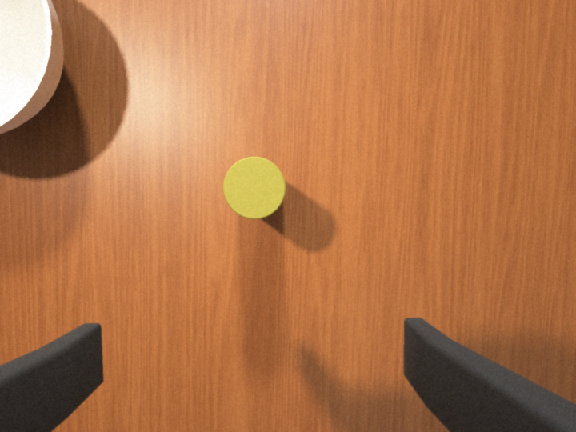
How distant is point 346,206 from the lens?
26.3cm

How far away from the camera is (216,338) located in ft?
0.87

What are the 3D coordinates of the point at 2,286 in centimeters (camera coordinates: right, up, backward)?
(-23.7, -5.9, -25.6)

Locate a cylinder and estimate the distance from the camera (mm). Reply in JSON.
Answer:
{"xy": [254, 188], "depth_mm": 185}

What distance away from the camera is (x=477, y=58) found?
260 mm

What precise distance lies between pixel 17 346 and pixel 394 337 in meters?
0.32

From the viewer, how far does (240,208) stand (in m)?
0.18

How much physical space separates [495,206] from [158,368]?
12.66 inches

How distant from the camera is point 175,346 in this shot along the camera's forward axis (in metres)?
0.27

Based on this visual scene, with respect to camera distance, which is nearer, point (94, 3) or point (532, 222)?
point (94, 3)

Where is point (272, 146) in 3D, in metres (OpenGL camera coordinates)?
(-0.013, 0.058, -0.258)

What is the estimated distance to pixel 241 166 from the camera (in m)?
0.18

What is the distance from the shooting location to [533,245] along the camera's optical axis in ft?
0.89

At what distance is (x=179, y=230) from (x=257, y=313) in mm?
96

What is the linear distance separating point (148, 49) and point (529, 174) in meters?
0.34

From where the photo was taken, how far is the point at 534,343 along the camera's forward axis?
27.6 centimetres
